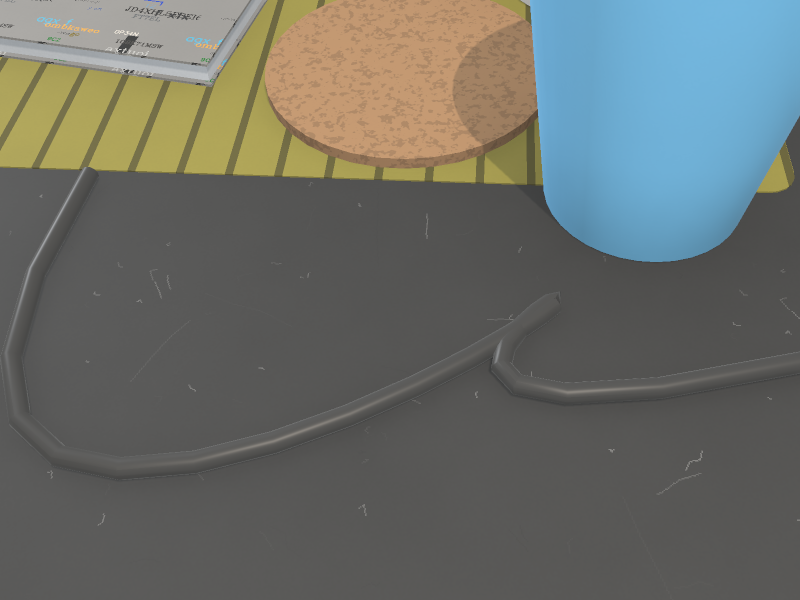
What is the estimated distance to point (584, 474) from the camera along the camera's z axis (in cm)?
22.5

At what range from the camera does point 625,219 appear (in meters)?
0.256

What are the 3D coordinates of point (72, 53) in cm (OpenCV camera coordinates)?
(-11.8, -8.9, 33.8)

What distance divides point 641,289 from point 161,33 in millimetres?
194

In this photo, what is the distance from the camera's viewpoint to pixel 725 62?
20.5 centimetres

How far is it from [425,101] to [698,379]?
0.135m

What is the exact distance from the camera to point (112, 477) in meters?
0.225

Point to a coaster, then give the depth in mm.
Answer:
(405, 80), 322 mm

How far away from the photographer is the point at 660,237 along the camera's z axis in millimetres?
259

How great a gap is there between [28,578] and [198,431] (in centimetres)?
5.1

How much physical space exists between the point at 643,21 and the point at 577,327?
3.39 inches

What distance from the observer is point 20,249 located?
0.922 ft

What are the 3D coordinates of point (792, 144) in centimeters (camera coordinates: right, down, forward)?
(12.6, -5.0, 30.2)

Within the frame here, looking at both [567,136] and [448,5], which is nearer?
[567,136]

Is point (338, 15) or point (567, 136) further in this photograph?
point (338, 15)

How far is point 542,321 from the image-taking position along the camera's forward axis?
0.825 feet

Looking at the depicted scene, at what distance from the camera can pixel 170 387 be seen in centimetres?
24.6

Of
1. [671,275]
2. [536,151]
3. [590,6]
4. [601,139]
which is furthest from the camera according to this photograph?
[536,151]
